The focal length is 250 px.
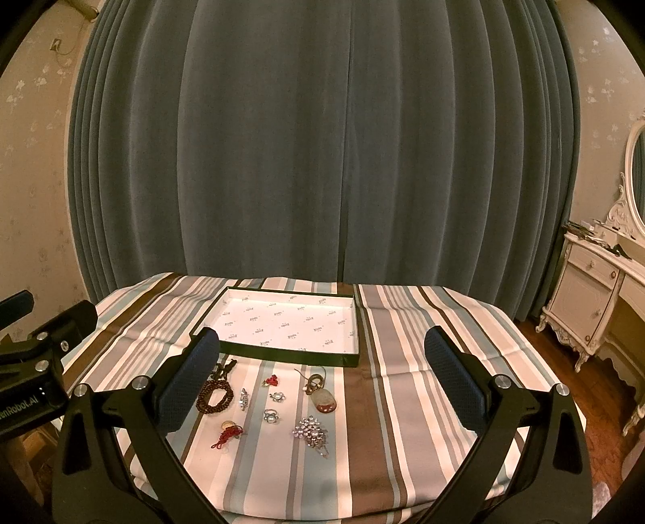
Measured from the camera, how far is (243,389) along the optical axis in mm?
348

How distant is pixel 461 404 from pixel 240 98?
3.219 feet

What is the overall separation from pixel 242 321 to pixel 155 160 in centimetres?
78.9

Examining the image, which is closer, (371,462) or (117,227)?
(371,462)

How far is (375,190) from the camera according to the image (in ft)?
2.85

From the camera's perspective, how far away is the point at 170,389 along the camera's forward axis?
62mm

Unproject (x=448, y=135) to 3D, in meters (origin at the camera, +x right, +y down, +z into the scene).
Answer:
(0.496, -0.499, 0.795)

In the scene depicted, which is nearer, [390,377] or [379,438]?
[379,438]

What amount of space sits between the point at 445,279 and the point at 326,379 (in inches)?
34.34

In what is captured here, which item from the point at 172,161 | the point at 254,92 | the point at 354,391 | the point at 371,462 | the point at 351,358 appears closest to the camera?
the point at 371,462

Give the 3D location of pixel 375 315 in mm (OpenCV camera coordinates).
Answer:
(125, 130, 576)

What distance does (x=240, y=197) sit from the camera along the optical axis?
0.87 meters

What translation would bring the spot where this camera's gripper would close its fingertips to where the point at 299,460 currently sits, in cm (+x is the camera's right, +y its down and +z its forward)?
(-3.2, 22.3, 11.5)

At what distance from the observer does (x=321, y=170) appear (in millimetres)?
833

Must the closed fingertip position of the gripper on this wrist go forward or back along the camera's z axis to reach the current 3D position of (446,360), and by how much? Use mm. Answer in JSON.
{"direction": "back", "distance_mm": 44}

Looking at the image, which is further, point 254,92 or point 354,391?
point 254,92

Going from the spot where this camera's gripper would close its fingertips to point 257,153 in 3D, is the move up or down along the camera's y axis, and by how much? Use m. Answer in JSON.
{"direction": "up", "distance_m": 0.424}

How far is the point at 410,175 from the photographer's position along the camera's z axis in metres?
0.89

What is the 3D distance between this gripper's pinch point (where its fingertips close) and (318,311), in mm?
467

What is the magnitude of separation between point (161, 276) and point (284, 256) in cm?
47.2

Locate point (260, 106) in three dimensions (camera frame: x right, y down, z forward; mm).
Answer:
(-225, -553, 739)

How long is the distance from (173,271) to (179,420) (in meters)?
1.12

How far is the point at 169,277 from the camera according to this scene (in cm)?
71.2

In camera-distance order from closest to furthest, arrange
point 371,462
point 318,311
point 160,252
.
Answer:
1. point 371,462
2. point 318,311
3. point 160,252

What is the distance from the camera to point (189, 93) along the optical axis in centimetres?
68.3

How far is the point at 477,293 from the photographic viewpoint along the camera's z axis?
42.79 inches

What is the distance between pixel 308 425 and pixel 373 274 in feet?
2.49
